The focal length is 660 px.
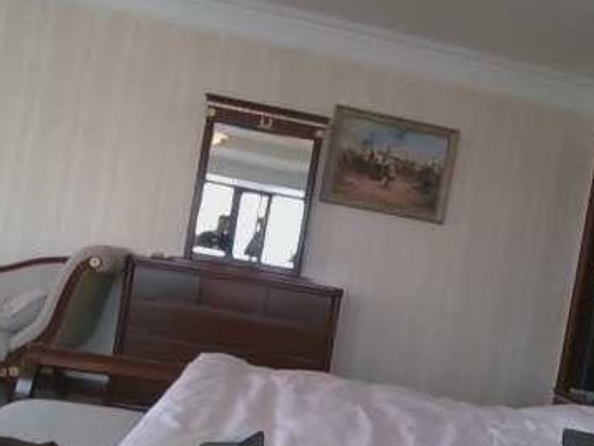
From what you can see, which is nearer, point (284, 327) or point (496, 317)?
point (284, 327)

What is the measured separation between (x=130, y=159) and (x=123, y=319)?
3.288 ft

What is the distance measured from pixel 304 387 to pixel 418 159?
2.560 metres

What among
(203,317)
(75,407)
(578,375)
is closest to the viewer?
(75,407)

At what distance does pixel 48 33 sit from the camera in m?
4.023

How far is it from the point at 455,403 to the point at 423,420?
496mm

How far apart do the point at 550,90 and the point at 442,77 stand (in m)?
0.718

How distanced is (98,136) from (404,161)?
1.797 metres

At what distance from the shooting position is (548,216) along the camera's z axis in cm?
409.1

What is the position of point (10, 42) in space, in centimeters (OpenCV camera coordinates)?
(-158.5, -99.8, 401.0)

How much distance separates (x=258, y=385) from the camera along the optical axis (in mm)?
1733

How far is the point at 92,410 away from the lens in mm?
1908

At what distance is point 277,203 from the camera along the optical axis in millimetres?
3998

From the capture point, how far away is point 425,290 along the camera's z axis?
4.029m

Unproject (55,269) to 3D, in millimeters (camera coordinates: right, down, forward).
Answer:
(-1325, 269, 3807)

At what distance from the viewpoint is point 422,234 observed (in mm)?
4052

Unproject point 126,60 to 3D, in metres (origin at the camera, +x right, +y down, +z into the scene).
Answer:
(-0.962, -0.924, 4.034)

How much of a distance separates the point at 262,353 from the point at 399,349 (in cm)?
96.1

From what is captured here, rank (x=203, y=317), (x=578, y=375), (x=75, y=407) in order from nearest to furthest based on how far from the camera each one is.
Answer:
(x=75, y=407) → (x=203, y=317) → (x=578, y=375)

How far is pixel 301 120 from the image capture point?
13.117 feet

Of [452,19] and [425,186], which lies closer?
[452,19]

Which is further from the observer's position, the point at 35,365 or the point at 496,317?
the point at 496,317

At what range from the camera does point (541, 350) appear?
4.026 metres
